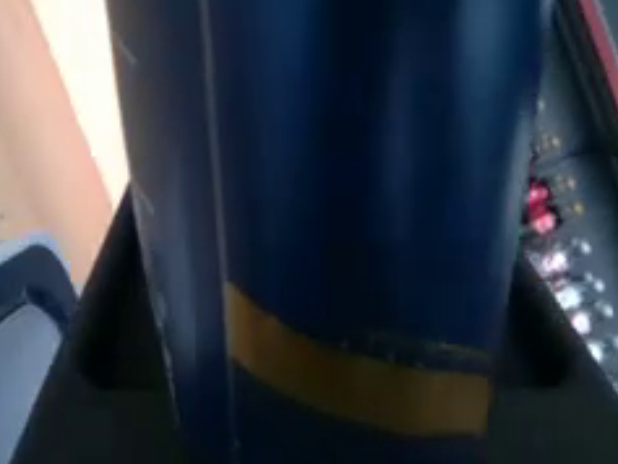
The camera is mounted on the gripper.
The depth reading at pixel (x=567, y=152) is 2.037 m.
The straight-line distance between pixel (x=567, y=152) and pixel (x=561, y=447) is 2.053 m.
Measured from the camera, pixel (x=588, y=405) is 0.081 m away.
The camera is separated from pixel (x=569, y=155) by 2.040 m.
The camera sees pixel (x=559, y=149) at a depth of 2.024 m.
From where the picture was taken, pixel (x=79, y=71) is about 0.485 m away.
